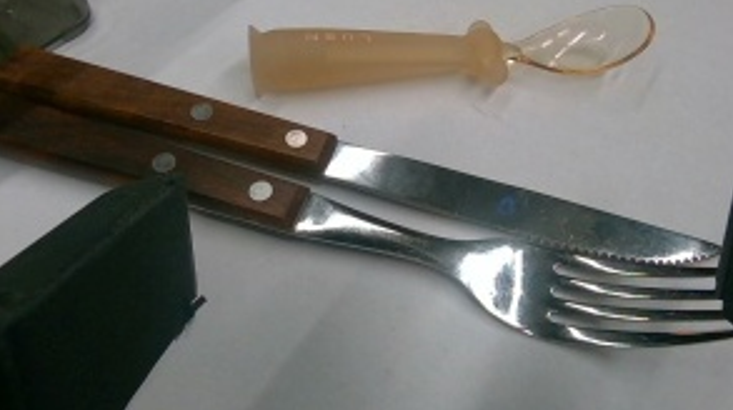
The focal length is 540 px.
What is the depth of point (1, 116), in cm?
14.1
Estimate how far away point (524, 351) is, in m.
0.124
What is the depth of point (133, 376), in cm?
7.0
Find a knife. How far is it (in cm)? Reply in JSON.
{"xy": [78, 86], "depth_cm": 14.8}
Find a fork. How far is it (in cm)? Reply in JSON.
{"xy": [571, 298], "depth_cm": 13.1}
